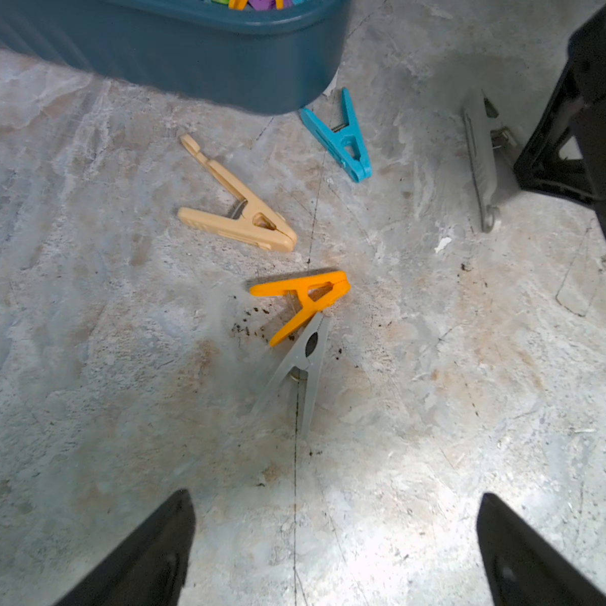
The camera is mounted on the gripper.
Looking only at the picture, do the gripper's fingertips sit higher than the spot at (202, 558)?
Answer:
Yes.
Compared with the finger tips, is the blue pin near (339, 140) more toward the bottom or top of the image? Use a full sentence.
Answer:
The blue pin near (339, 140) is nearer the top of the image than the finger tips.
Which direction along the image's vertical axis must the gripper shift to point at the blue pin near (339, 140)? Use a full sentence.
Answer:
The gripper, to aim squarely at the blue pin near (339, 140), must move in the image up.
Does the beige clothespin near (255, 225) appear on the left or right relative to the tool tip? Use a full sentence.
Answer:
For alignment with the beige clothespin near (255, 225), the direction of travel is left.
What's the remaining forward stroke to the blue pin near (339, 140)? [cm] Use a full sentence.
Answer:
The axial distance from the jaws to the blue pin near (339, 140) is 13.6 cm.
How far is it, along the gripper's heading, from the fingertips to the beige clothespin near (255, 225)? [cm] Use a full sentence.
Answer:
Projected onto the approach axis, the distance from the fingertips to the beige clothespin near (255, 225) comes to 10.3 cm.
